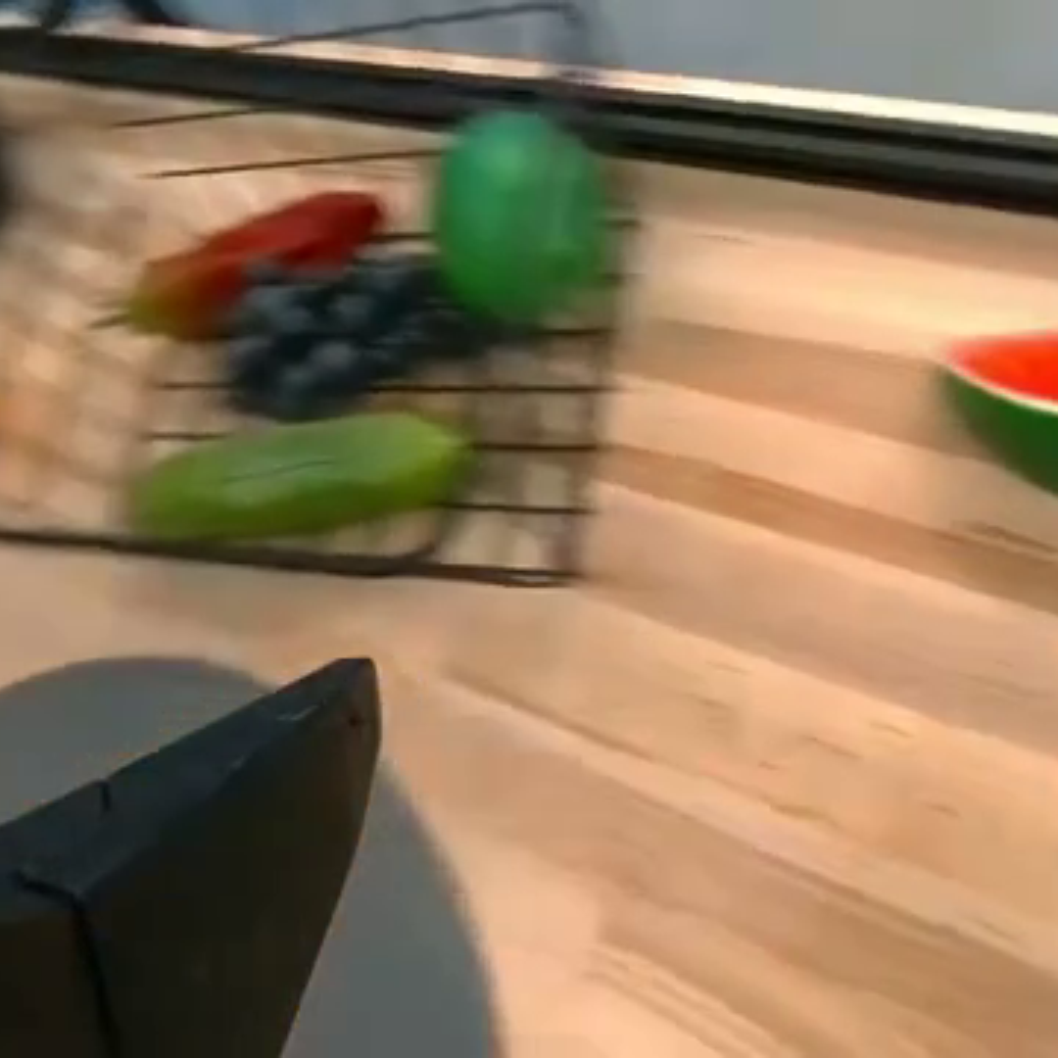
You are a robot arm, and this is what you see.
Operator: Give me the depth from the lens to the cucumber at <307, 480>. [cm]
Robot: 37.3 cm
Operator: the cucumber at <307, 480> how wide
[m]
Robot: 0.043 m
